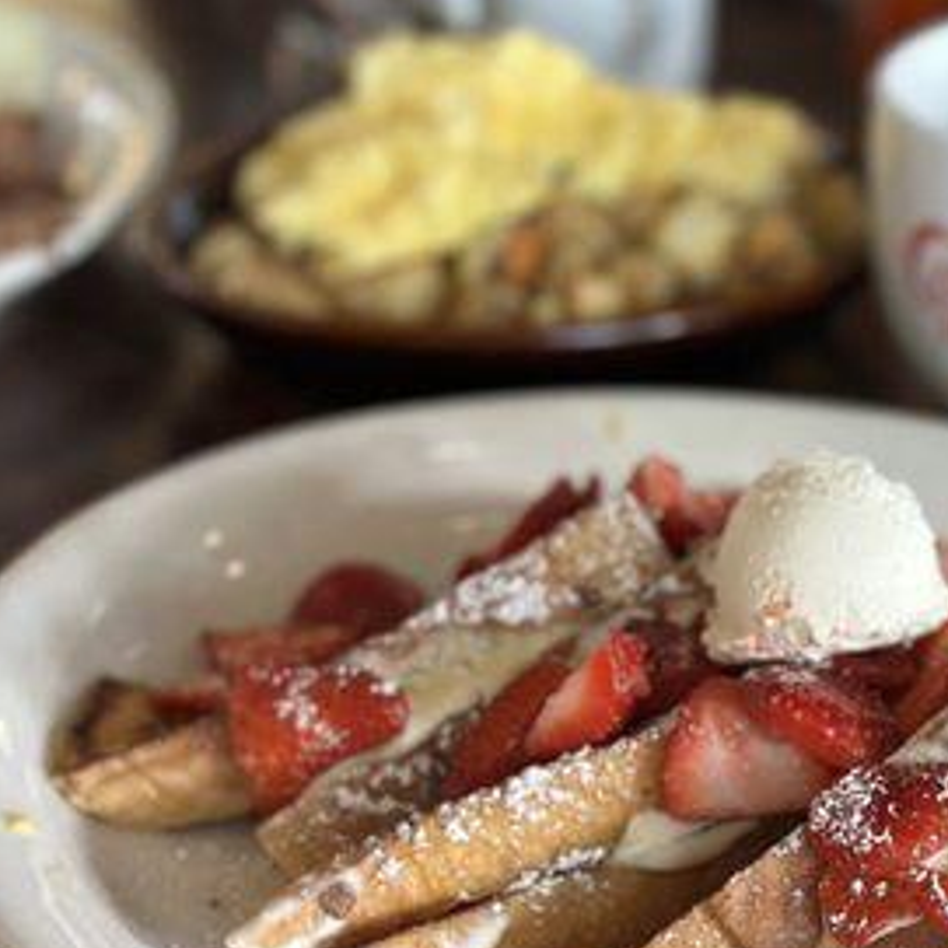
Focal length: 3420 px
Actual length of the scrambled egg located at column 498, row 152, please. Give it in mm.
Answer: ~132 mm
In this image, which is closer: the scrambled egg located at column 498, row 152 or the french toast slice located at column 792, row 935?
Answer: the french toast slice
